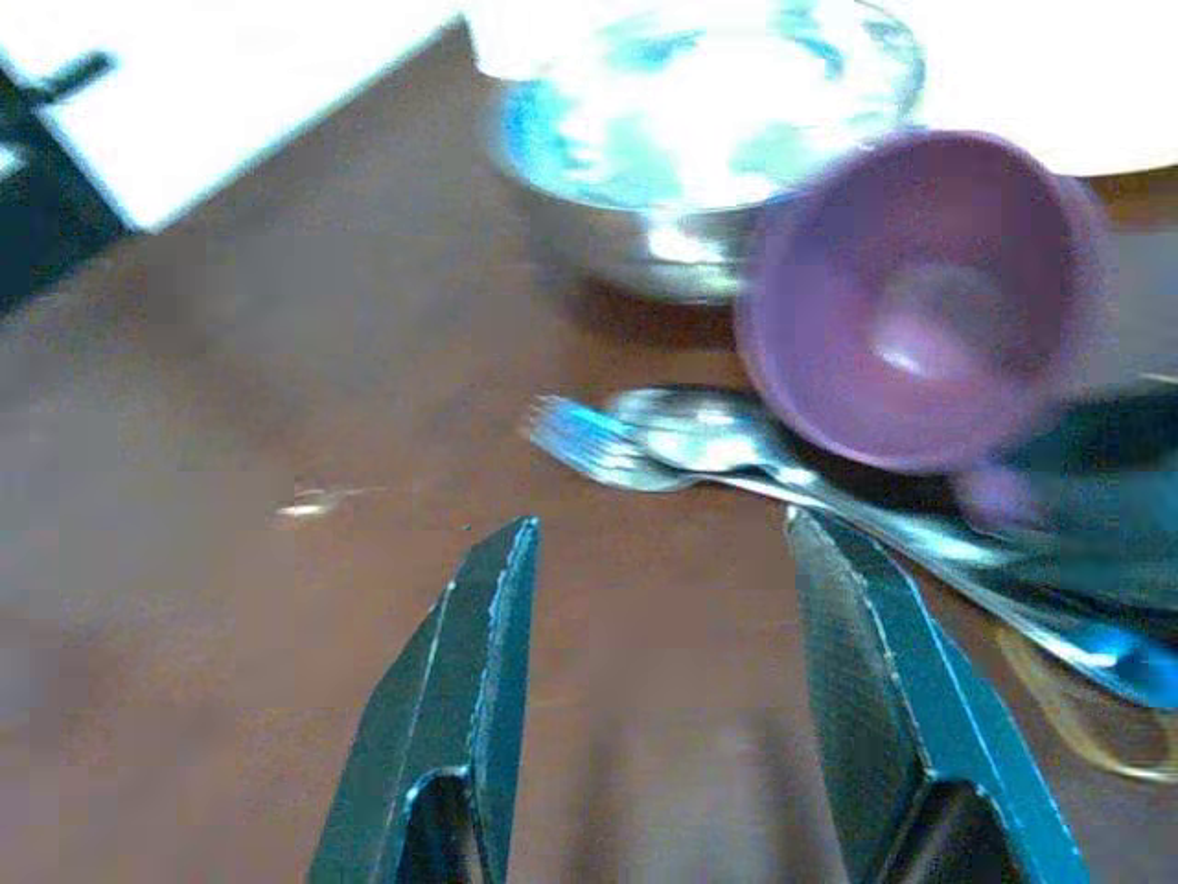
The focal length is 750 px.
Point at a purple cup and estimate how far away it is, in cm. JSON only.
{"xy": [917, 312], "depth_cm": 25.8}
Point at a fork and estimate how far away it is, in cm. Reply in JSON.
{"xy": [1114, 654], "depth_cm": 20.2}
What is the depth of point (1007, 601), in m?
0.218
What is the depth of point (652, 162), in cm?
33.4
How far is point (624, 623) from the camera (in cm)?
24.1
